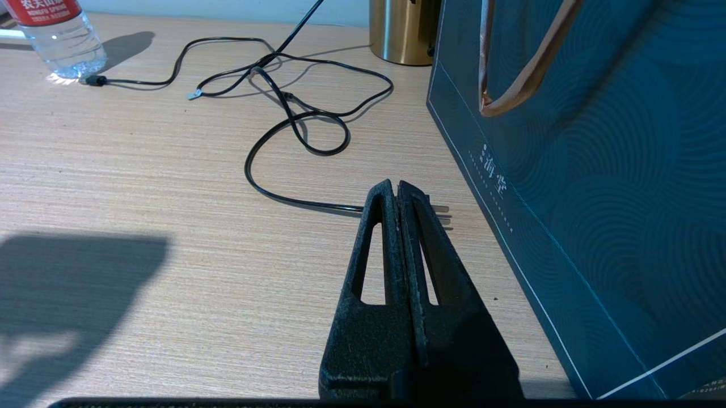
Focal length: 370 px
From the lens, the point at (x=233, y=170) is about 32 cm away.
By my estimate, the point at (x=305, y=368) is 20 cm from the camera.
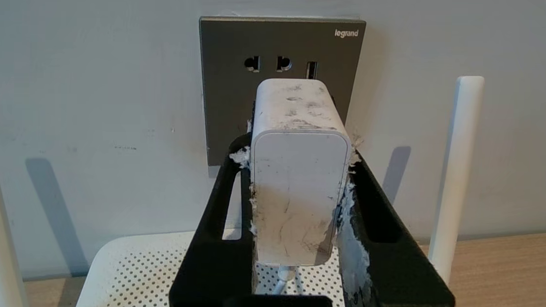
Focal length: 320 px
From the lens, the point at (x=408, y=186) is about 24 cm away.
By my estimate, the point at (x=146, y=143) is 19 cm from the camera.
